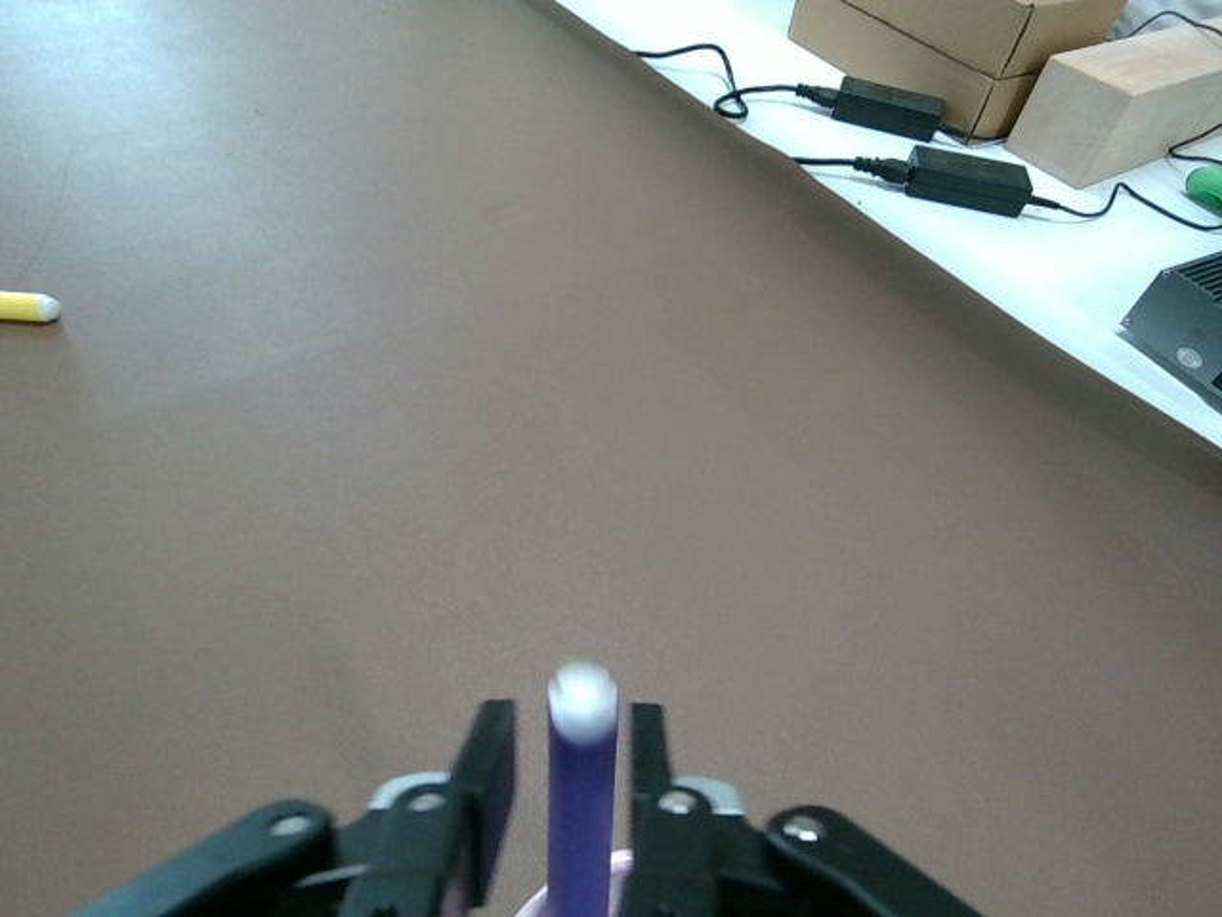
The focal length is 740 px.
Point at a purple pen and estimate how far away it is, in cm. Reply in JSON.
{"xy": [583, 696], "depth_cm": 14.0}
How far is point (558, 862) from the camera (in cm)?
15.2
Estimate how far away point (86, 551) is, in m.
0.34
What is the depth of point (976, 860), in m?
0.29
